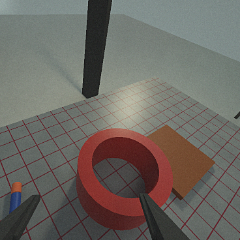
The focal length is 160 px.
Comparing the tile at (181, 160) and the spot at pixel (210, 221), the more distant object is the tile at (181, 160).
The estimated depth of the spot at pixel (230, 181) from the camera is 263 mm.
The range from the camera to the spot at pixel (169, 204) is 215 mm.
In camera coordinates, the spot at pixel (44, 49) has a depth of 2489 mm.
